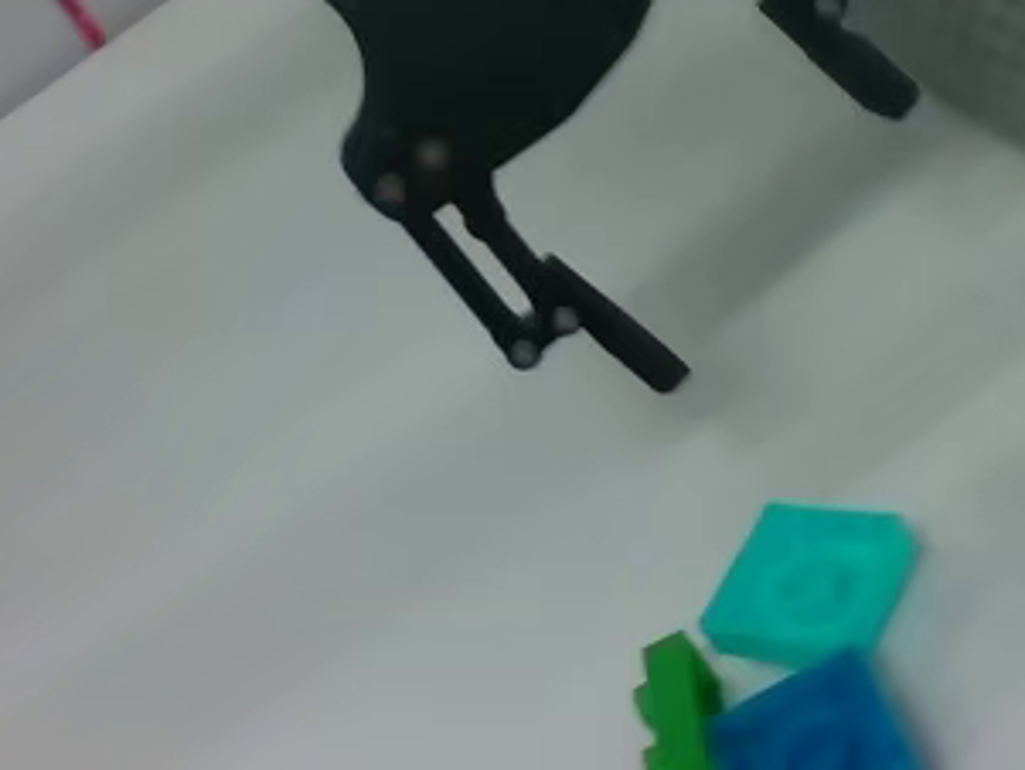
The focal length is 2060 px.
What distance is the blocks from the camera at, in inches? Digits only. 15.6
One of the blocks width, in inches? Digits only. 1.4
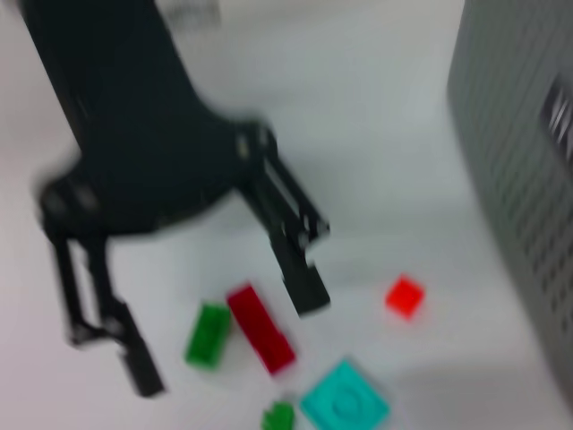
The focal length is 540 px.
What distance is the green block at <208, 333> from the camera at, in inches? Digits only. 11.2
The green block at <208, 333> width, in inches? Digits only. 0.7
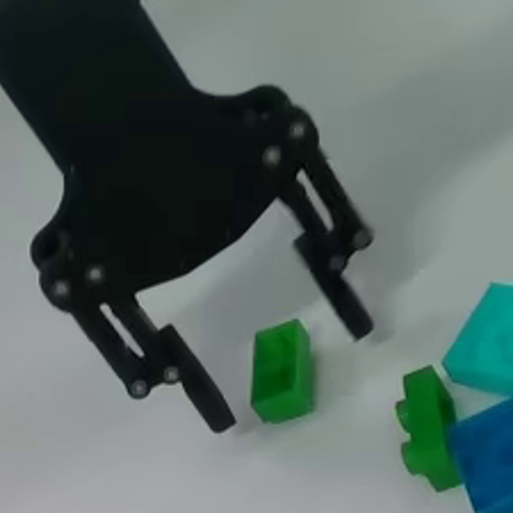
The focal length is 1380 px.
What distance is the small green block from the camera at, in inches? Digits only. 16.8
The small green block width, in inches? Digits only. 0.8
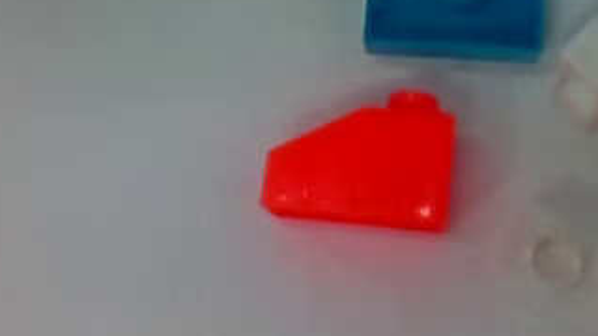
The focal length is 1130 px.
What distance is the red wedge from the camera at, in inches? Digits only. 7.6
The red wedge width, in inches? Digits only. 0.8
